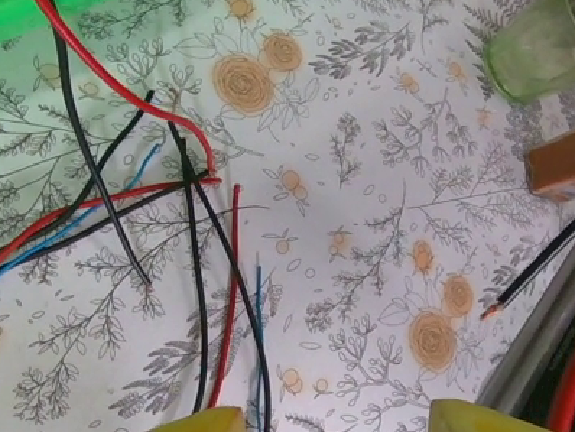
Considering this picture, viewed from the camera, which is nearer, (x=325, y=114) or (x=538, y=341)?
(x=325, y=114)

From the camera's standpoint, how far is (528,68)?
43.2 centimetres

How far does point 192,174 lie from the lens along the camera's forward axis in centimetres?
30.1

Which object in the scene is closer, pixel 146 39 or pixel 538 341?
pixel 146 39

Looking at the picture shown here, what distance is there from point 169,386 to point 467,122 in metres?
0.300

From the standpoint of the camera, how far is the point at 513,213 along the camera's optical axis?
0.434m

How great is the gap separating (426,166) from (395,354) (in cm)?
13.9

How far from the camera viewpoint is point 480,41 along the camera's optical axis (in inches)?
18.69

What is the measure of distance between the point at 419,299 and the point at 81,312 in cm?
20.7

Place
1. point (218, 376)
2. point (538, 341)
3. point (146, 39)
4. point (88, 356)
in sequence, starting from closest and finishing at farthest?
point (88, 356), point (218, 376), point (146, 39), point (538, 341)

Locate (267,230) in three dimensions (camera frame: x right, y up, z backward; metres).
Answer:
(-0.011, -0.008, -0.327)

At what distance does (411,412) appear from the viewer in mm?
338

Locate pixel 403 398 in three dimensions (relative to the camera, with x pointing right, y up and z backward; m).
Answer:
(0.071, -0.112, -0.338)

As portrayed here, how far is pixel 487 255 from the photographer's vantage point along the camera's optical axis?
40.8cm

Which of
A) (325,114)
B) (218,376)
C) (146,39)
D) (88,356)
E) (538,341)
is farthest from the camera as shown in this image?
(538,341)

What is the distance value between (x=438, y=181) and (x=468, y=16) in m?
0.170

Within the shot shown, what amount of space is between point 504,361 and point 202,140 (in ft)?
0.842

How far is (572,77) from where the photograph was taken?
414mm

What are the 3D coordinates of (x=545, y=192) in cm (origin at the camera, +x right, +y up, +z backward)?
(21.0, 1.9, -44.3)

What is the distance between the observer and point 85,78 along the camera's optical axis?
0.301m

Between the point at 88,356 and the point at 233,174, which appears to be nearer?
the point at 88,356

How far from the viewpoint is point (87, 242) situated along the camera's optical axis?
27.8 cm

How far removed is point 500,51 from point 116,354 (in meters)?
0.371
